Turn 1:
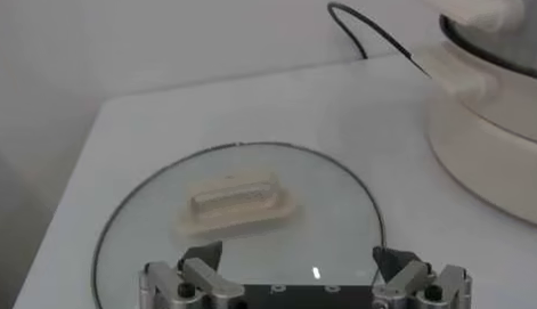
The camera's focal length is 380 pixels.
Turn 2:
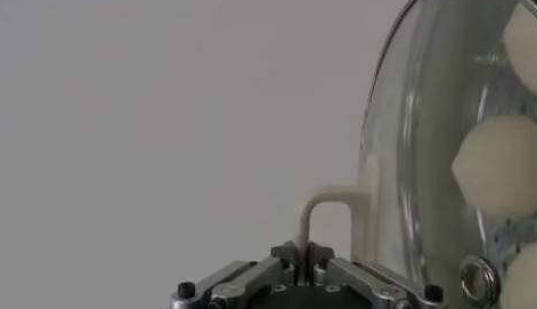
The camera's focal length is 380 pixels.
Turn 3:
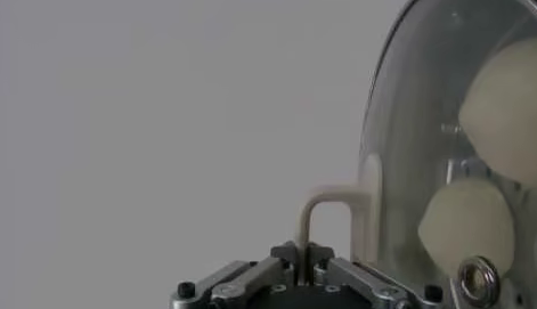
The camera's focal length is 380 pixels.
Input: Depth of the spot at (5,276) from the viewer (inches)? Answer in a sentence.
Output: Along the camera's viewing axis, the spot at (5,276) is 20.6 inches out.
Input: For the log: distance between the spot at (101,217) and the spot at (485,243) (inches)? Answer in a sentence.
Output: The actual distance between the spot at (101,217) and the spot at (485,243) is close to 18.2 inches.
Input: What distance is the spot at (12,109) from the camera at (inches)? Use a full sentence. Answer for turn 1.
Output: The distance between the camera and the spot at (12,109) comes out to 24.3 inches.
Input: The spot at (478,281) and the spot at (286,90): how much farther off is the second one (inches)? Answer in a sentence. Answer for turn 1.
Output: From the viewpoint, the spot at (286,90) is farther than the spot at (478,281) by approximately 11.4 inches.
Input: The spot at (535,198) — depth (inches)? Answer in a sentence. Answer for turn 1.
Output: As far as I can tell, the spot at (535,198) is 12.7 inches from the camera.
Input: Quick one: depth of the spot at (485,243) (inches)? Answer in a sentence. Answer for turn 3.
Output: The spot at (485,243) has a depth from the camera of 10.2 inches.
